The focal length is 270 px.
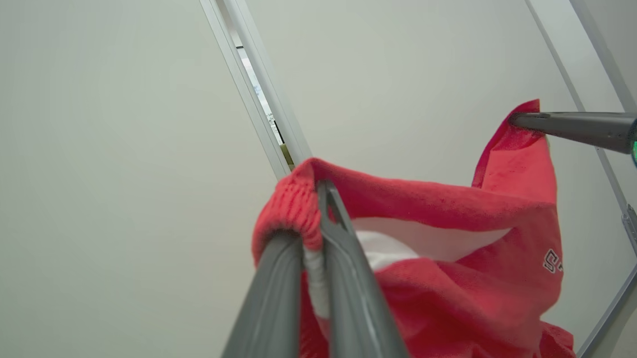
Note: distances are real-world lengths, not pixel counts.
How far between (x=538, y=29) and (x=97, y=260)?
1.277 meters

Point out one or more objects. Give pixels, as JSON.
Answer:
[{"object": "red garment", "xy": [466, 290]}]

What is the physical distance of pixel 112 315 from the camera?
15.23 inches

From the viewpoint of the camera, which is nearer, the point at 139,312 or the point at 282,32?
the point at 139,312

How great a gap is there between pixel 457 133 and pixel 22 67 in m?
0.825

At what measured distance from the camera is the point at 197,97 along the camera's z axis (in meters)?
0.494

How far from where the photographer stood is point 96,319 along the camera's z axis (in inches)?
14.87

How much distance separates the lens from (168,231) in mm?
438

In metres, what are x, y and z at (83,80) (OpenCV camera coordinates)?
(-0.374, -0.158, 0.424)

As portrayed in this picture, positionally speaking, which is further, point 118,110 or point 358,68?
point 358,68

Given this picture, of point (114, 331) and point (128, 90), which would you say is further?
point (128, 90)

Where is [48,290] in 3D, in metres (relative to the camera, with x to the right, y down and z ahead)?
(-0.385, 0.159, 0.363)

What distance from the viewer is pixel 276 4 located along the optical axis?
0.558m

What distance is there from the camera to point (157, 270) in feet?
1.381

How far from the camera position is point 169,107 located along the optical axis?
0.474 m

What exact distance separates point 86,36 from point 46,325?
17.76 inches

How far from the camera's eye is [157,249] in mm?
427

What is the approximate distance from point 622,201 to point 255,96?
3.647 ft
